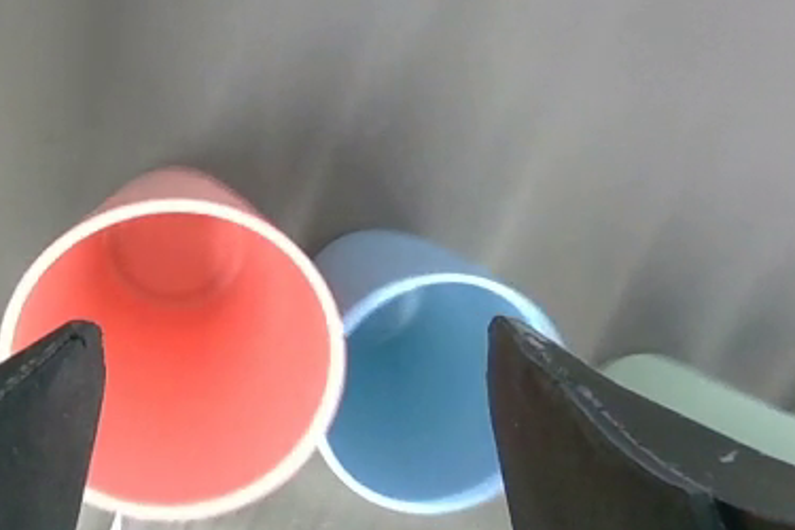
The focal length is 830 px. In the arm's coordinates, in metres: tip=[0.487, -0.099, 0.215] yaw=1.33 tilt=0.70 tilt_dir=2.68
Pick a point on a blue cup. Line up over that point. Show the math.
Blue cup: pixel (414, 391)
Spot straight below the gripper: (211, 192)
Offset right in the image ≈ 0.070 m
Offset up in the image ≈ -0.068 m
Image right, in the arm's axes = (cos(yaw), sin(yaw)) = (cos(1.33), sin(1.33)) = (0.238, 0.971)
Image up, in the arm's axes = (-sin(yaw), cos(yaw)) = (-0.971, 0.238)
Move = offset right × image right + offset up × image up = 0.070 × (0.238, 0.971) + (-0.068) × (-0.971, 0.238) = (0.083, 0.052) m
Target = tip + move = (0.487, -0.099) + (0.083, 0.052) = (0.570, -0.047) m
Distance to move = √(0.083² + 0.052²) = 0.098 m
Lined up before the move (within 0.02 m)? 0.098 ≥ 0.02, so no
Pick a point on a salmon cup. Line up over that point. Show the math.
Salmon cup: pixel (170, 359)
Spot straight below the gripper: (211, 192)
Offset right in the image ≈ -0.019 m
Offset up in the image ≈ -0.051 m
Image right, in the arm's axes = (cos(yaw), sin(yaw)) = (cos(1.33), sin(1.33)) = (0.238, 0.971)
Image up, in the arm's axes = (-sin(yaw), cos(yaw)) = (-0.971, 0.238)
Move = offset right × image right + offset up × image up = -0.019 × (0.238, 0.971) + (-0.051) × (-0.971, 0.238) = (0.045, -0.031) m
Target = tip + move = (0.487, -0.099) + (0.045, -0.031) = (0.532, -0.130) m
Distance to move = √(0.045² + (-0.031)²) = 0.055 m
Lined up before the move (within 0.02 m)? 0.055 ≥ 0.02, so no
